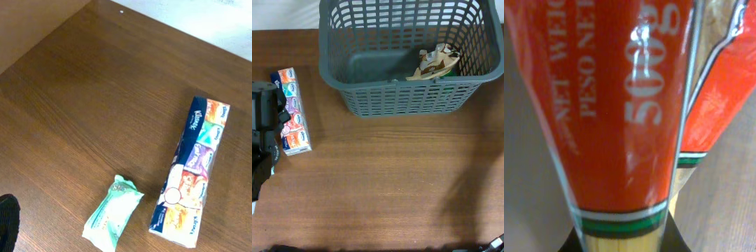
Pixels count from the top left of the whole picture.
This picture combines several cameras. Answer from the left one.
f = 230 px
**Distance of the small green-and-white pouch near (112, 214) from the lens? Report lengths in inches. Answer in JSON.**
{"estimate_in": 14.7}

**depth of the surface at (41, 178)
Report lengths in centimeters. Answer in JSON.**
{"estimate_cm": 46.0}

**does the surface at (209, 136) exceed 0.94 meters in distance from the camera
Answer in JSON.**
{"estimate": false}

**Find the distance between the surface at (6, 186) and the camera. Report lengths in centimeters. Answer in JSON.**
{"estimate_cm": 45.9}

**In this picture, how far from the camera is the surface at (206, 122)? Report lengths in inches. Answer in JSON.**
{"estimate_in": 16.3}

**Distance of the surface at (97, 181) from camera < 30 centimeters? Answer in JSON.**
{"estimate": false}

